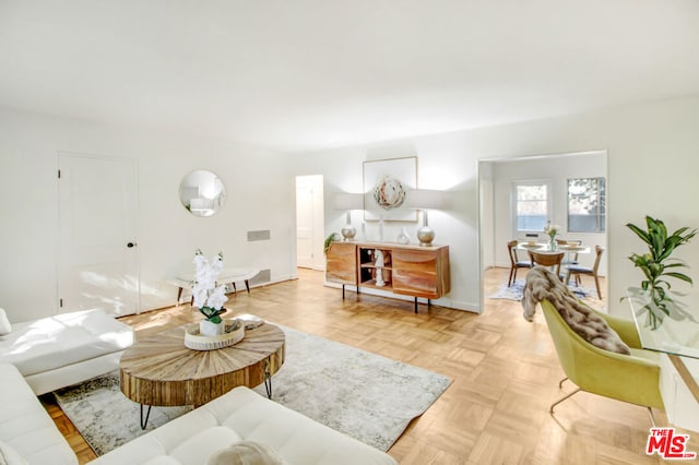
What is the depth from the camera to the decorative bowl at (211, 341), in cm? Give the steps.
Edge pixels: (184, 336), (244, 334)
Actual size across the view ≈ 40.3 cm
Size in pixels = √((244 − 184)² + (336 − 334)²) = 60 px
Focal length ≈ 350 px
Distance = focal length × actual size ÷ size in pixels = 350 × 40.3 ÷ 60 = 235.1 cm
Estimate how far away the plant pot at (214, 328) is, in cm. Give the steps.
Edge pixels: (199, 327), (225, 328)
Actual size across the view ≈ 17.7 cm
Size in pixels = √((225 − 199)² + (328 − 327)²) = 26 px
Distance = focal length × actual size ÷ size in pixels = 350 × 17.7 ÷ 26 = 238.3 cm
